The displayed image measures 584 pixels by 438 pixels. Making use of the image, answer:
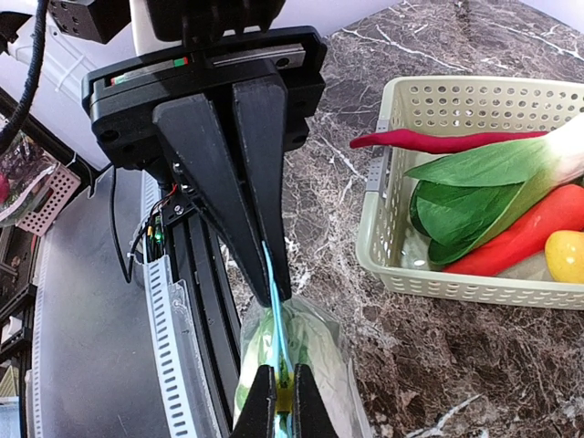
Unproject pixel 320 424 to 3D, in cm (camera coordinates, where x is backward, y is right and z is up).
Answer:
(-6.1, 0.9, -4.7)

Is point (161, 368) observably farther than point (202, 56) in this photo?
Yes

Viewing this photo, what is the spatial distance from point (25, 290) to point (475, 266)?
0.817 meters

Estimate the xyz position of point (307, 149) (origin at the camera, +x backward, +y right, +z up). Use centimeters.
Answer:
(-40.6, 3.3, 9.3)

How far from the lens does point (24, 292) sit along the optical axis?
53.2 centimetres

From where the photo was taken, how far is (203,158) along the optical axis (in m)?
0.098

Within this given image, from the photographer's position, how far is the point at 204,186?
0.100 meters

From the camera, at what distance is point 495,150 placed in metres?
0.219

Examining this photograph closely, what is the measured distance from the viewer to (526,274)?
22.1 cm

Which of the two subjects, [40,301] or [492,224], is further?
[40,301]

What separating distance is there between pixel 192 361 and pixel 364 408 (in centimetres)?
19.2

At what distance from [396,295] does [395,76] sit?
1.053 feet

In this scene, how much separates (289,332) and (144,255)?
0.384 metres

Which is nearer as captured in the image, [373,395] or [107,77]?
[107,77]

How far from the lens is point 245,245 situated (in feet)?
0.342

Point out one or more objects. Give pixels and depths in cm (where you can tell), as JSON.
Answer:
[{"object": "pale lattice basket", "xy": [429, 283]}, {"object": "red chilli", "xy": [429, 141], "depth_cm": 25.6}]

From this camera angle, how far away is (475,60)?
36.3cm

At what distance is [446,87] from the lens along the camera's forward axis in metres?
0.268
